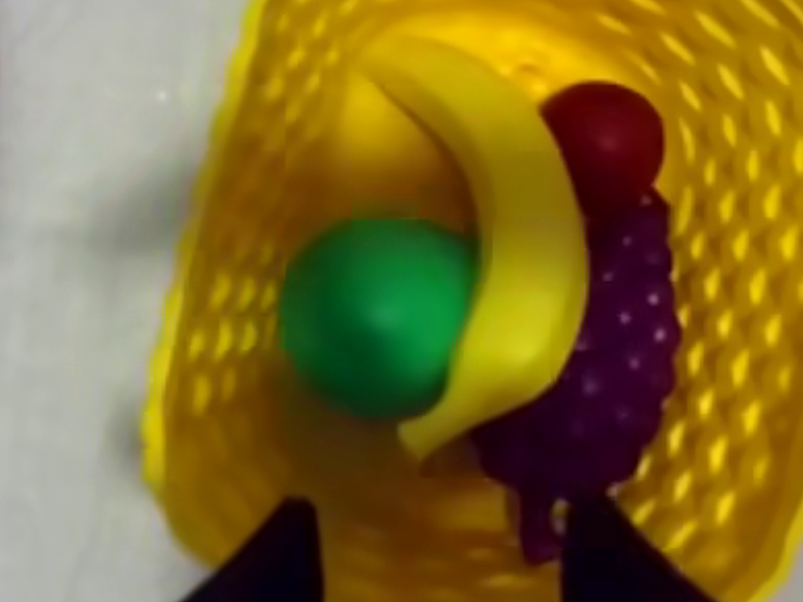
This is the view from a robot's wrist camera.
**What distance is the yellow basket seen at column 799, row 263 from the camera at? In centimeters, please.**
Approximately 23.6 cm

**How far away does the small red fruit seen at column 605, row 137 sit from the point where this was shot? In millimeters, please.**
Approximately 252 mm

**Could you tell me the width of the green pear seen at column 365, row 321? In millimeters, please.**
Approximately 56 mm

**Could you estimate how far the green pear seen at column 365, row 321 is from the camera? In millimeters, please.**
Approximately 222 mm

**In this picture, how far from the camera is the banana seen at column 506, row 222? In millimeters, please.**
Approximately 226 mm

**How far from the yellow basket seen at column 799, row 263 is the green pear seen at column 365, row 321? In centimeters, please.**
Approximately 13.4 cm

